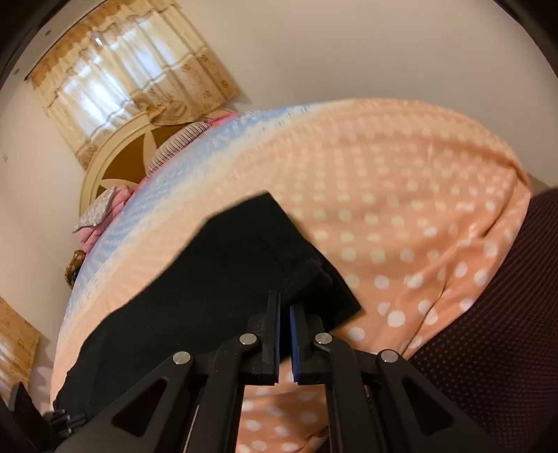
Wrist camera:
is the bedspread located at 401,195 further away than 9 inches from cam no
Depth of the surface at 365,262 from the viewer? 5.3 inches
Looking at this photo, is the surface at 295,402 farther from the camera than the surface at 132,182? no
The headboard located at 115,167 — depth? 53.6 inches
Depth reading at the surface at 342,307? 5.0 inches
How far away does the surface at 229,112 sit from the point where this was shot? 61.4 inches
